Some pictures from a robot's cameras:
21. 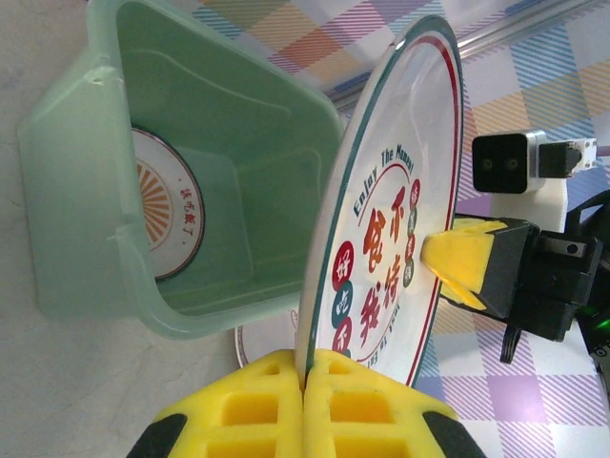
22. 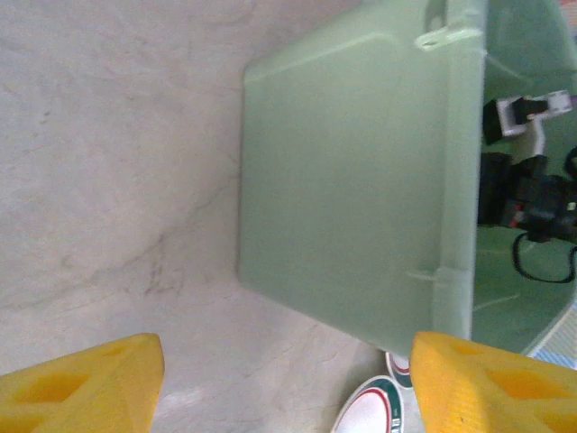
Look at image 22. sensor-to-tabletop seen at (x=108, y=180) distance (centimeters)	22.9
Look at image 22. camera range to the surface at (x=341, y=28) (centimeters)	21.3
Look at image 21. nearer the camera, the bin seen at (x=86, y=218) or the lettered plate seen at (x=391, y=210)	lettered plate
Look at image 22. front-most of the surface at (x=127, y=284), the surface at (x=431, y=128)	surface at (x=431, y=128)
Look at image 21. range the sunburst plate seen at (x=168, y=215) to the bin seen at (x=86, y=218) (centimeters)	19.0
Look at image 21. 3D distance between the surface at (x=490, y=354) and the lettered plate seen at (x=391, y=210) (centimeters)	71.4
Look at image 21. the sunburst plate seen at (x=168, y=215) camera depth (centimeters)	45.6
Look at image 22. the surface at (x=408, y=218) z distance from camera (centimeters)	17.1
